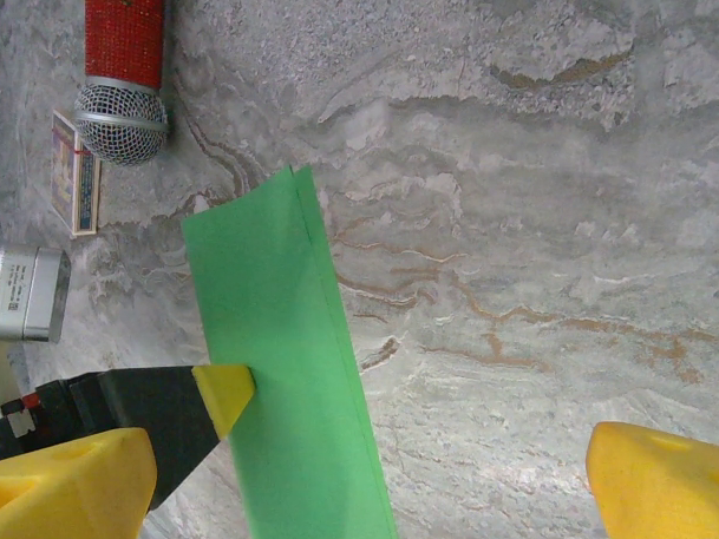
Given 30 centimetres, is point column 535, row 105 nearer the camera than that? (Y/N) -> Y
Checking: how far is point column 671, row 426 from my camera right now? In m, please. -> 0.122 metres
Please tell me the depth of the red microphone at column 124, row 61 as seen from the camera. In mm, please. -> 252 millimetres
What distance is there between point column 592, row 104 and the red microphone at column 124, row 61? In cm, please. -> 23.9 centimetres
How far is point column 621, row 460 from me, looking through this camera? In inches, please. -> 3.2 inches
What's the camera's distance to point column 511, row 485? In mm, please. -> 156 millimetres
